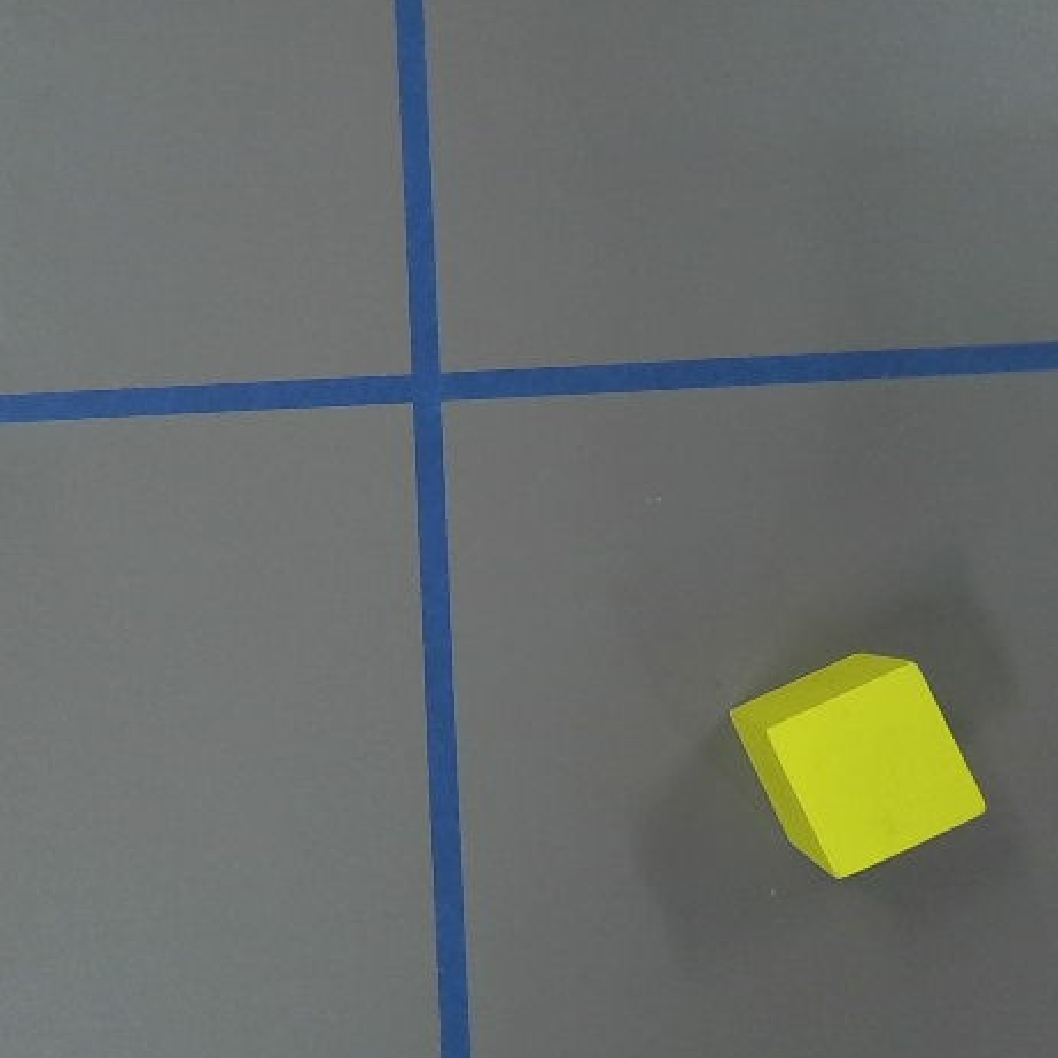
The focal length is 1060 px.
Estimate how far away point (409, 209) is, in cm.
37.6
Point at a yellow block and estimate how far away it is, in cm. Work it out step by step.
Pixel: (854, 753)
Endpoints: (817, 674), (901, 850)
Apparent span = sqrt((901 - 817)^2 + (850 - 674)^2) = 195 px
Actual span ≈ 6.0 cm
Distance = focal length * actual span / apparent span = 1060 * 6.0 / 195 = 32.6 cm
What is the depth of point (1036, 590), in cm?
36.4
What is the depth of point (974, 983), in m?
0.359
